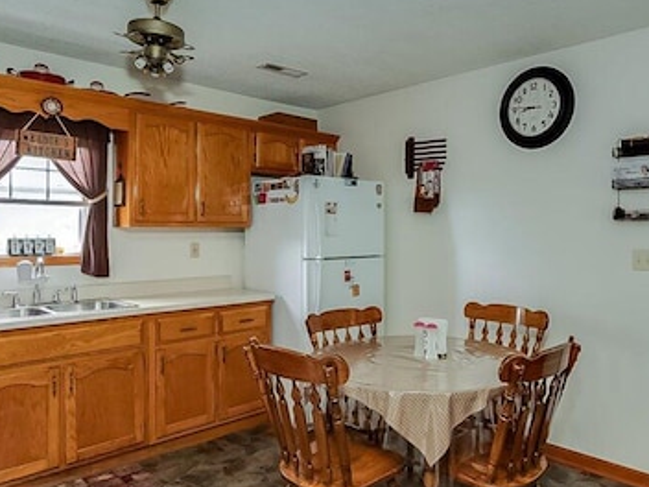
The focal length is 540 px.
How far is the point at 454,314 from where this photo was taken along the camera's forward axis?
12.0 feet

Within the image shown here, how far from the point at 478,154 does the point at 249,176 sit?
1.67 meters

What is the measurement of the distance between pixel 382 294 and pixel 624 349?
1756mm

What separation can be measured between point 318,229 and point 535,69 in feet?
5.62

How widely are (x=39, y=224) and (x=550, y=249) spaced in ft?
10.3

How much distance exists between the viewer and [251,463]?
128 inches

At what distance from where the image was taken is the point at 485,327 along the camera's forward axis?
9.63 feet

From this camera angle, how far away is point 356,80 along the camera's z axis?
378cm

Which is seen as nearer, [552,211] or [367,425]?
[367,425]

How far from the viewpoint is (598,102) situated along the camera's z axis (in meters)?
2.86

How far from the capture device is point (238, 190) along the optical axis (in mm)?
4015

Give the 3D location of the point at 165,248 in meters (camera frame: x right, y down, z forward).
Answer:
(-1.10, 0.03, 4.00)

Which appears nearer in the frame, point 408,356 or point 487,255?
point 408,356

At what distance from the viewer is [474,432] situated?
2.36 m

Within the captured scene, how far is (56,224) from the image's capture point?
144 inches

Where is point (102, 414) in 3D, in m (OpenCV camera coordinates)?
(-1.21, 0.94, 3.20)

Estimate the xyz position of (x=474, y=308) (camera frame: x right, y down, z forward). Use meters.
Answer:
(0.86, 0.37, 2.99)

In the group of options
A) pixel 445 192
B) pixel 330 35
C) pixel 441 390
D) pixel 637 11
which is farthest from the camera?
pixel 445 192

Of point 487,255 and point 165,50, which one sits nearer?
point 165,50

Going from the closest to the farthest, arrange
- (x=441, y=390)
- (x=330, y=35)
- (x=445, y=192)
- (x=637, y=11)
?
(x=441, y=390), (x=637, y=11), (x=330, y=35), (x=445, y=192)

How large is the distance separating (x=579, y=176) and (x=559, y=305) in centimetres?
76

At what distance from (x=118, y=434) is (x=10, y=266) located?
1.17m

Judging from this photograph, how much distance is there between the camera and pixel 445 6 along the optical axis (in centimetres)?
250
